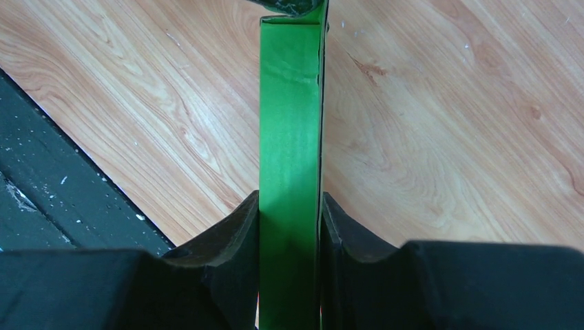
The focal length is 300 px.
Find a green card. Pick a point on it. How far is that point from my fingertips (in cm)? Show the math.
Where the fingertips would meet: pixel (277, 199), depth ≈ 14.9 cm
Green card: pixel (293, 36), depth ≈ 10.3 cm
Ahead = object depth - fingertip depth = 10.3 - 14.9 = -4.6 cm
Right of the fingertips ≈ 0.7 cm
Down from the fingertips ≈ -6.3 cm
Total distance = √(ahead² + right² + down²) = √((-4.6)² + 0.7² + (-6.3)²) = 7.8 cm
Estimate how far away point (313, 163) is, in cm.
10.9
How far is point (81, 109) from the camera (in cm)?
23.3
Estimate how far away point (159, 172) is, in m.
0.233
